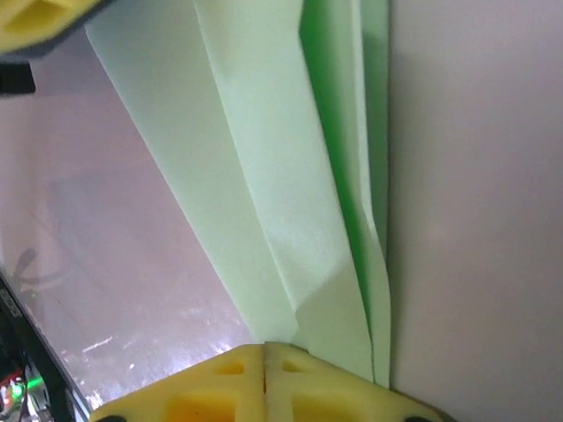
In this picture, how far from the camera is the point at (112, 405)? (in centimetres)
7cm.

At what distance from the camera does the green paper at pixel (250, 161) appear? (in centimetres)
8cm.

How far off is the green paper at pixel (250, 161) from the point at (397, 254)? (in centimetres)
3cm.

